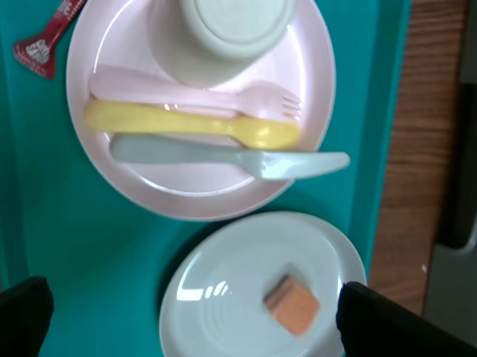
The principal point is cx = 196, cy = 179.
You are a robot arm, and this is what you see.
(1) Output the position of the orange food square relative to the camera: x, y, z in centimeters, axes x right, y down, z forward.
Solution: 8.1, 10.4, 26.9
